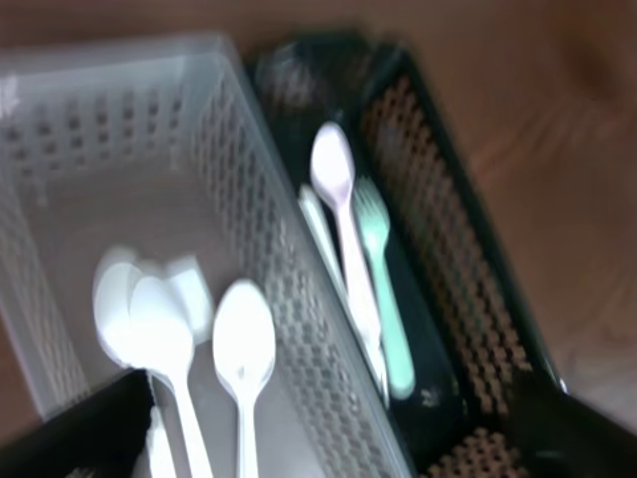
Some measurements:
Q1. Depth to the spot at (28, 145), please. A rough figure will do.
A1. 21 centimeters

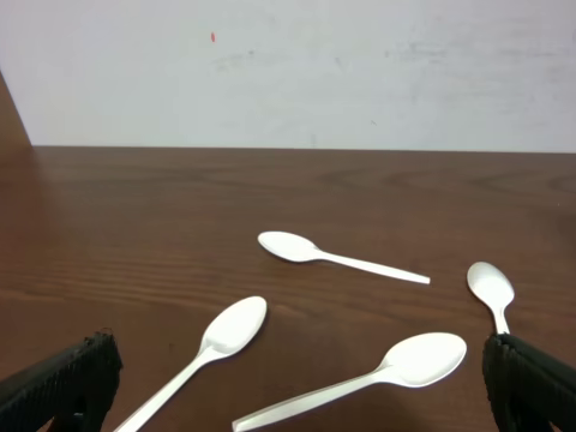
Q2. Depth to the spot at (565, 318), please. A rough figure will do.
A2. 30 centimeters

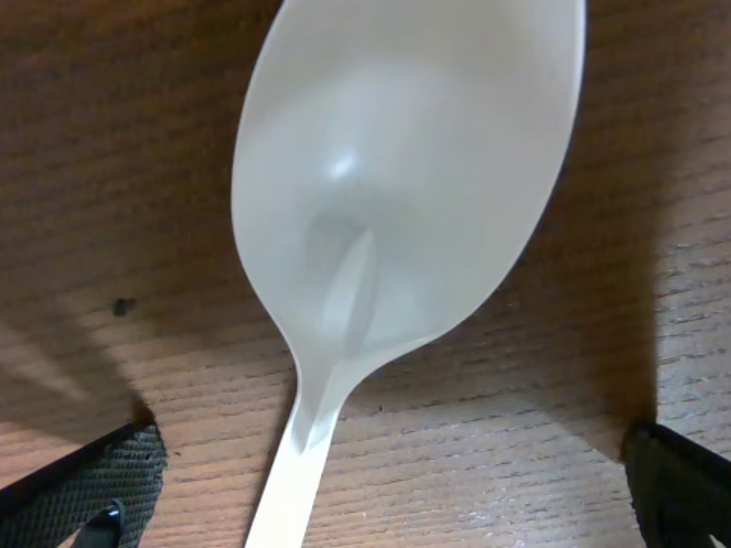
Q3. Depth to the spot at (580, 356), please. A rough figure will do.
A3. 8 centimeters

